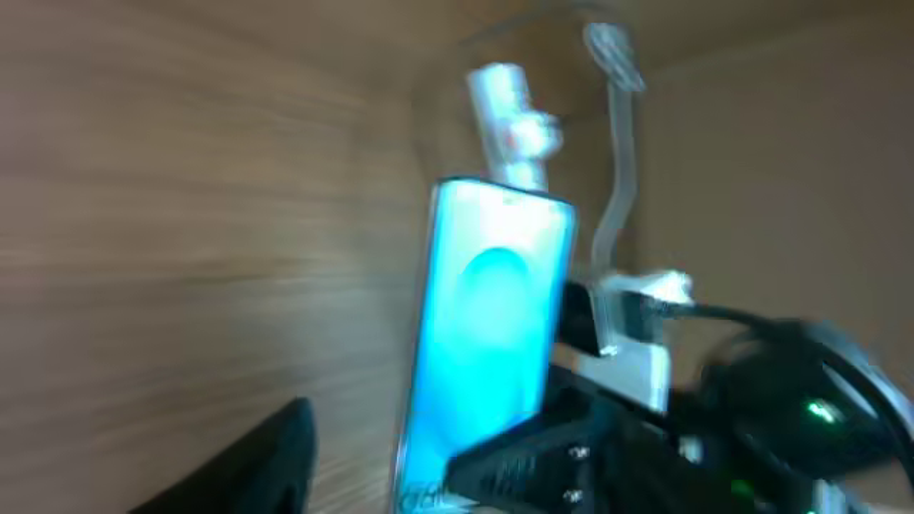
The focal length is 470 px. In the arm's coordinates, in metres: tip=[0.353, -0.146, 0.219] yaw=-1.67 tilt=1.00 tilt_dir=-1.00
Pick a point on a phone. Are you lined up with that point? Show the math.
Phone: at (486, 321)
Going straight down, the gripper lands at: (113, 344)
Gap right in the picture ~ 0.051 m
Gap up in the picture ~ 0.018 m
Picture right, in the arm's axes = (cos(yaw), sin(yaw)) = (cos(-1.67), sin(-1.67)) = (-0.099, -0.995)
Picture up, in the arm's axes = (-sin(yaw), cos(yaw)) = (0.995, -0.099)
Move = gap right * picture right + gap up * picture up = 0.051 * (-0.099, -0.995) + 0.018 * (0.995, -0.099) = (0.013, -0.053) m
Goal = tip + move = (0.353, -0.146) + (0.013, -0.053) = (0.366, -0.199) m
Length of the move = sqrt(0.013**2 + (-0.053)**2) = 0.055 m
Lined up (within 0.02 m)? 0.055 >= 0.02, so no
